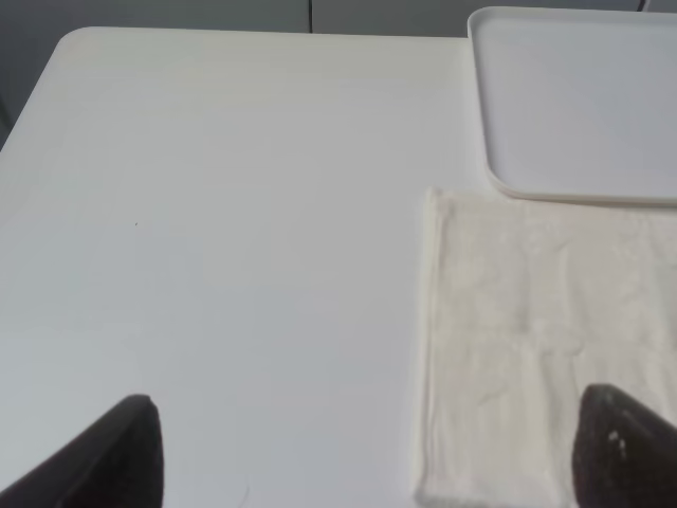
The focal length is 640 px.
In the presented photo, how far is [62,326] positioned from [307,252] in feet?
0.56

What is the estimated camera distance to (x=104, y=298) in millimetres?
439

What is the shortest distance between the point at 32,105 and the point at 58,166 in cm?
9.0

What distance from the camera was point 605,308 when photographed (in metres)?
0.44

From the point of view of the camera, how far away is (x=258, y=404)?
1.278 ft

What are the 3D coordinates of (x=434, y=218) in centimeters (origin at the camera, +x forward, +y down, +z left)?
(49.0, -2.5, -7.4)

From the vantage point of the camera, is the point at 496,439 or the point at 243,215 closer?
the point at 496,439

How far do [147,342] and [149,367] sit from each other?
0.063ft

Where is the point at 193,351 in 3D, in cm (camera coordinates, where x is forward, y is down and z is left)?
(41.3, 6.4, 9.3)

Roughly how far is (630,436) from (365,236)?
0.39 m

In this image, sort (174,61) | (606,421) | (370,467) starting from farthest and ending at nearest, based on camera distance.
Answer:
(174,61) → (370,467) → (606,421)

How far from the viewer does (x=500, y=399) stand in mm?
393

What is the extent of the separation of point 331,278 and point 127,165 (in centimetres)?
20.1

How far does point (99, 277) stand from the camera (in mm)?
451

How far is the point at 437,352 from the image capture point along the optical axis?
0.41m

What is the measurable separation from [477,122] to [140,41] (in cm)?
33.8

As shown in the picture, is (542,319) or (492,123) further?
(492,123)

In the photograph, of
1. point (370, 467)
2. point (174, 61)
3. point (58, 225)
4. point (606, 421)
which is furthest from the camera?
point (174, 61)

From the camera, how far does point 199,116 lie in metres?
0.57

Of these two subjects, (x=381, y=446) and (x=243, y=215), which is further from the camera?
(x=243, y=215)

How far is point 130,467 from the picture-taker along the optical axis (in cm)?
9.5

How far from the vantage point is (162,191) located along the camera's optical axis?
1.663ft

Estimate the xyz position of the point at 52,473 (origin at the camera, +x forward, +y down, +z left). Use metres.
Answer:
(0.082, 0.028, 0.036)
